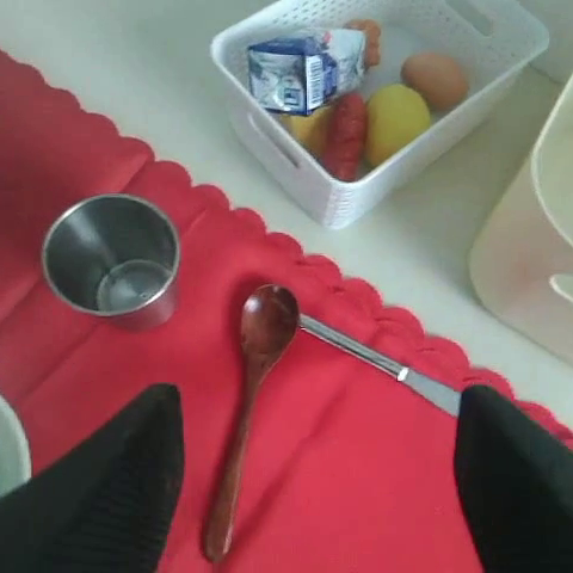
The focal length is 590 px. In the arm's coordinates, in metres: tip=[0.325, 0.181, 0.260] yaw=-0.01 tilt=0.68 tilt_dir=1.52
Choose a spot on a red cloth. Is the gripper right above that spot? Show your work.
Red cloth: at (350, 488)
Where the gripper would land: (295, 448)
Offset right in the image ≈ 0.036 m
Offset up in the image ≈ -0.025 m
Image right, in the arm's axes = (cos(yaw), sin(yaw)) = (cos(-0.01), sin(-0.01)) = (1.000, -0.010)
Image up, in the arm's axes = (-sin(yaw), cos(yaw)) = (0.010, 1.000)
Move = offset right × image right + offset up × image up = 0.036 × (1.000, -0.010) + (-0.025) × (0.010, 1.000) = (0.036, -0.025) m
Goal = tip + move = (0.325, 0.181) + (0.036, -0.025) = (0.361, 0.156) m
Distance to move = √(0.036² + (-0.025)²) = 0.044 m
Lined up (within 0.02 m)? 0.044 ≥ 0.02, so no
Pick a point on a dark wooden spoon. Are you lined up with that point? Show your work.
Dark wooden spoon: at (270, 309)
Where the gripper would land: (295, 448)
Offset right in the image ≈ -0.020 m
Offset up in the image ≈ 0.091 m
Image right, in the arm's axes = (cos(yaw), sin(yaw)) = (cos(-0.01), sin(-0.01)) = (1.000, -0.010)
Image up, in the arm's axes = (-sin(yaw), cos(yaw)) = (0.010, 1.000)
Move = offset right × image right + offset up × image up = -0.020 × (1.000, -0.010) + 0.091 × (0.010, 1.000) = (-0.019, 0.091) m
Goal = tip + move = (0.325, 0.181) + (-0.019, 0.091) = (0.306, 0.272) m
Distance to move = √((-0.019)² + 0.091²) = 0.093 m
Lined up (within 0.02 m)? 0.093 ≥ 0.02, so no
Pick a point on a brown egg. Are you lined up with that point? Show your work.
Brown egg: at (432, 74)
Where the gripper would land: (295, 448)
Offset right in the image ≈ 0.103 m
Offset up in the image ≈ 0.289 m
Image right, in the arm's axes = (cos(yaw), sin(yaw)) = (cos(-0.01), sin(-0.01)) = (1.000, -0.010)
Image up, in the arm's axes = (-sin(yaw), cos(yaw)) = (0.010, 1.000)
Move = offset right × image right + offset up × image up = 0.103 × (1.000, -0.010) + 0.289 × (0.010, 1.000) = (0.106, 0.288) m
Goal = tip + move = (0.325, 0.181) + (0.106, 0.288) = (0.431, 0.469) m
Distance to move = √(0.106² + 0.288²) = 0.307 m
Lined up (within 0.02 m)? 0.307 ≥ 0.02, so no
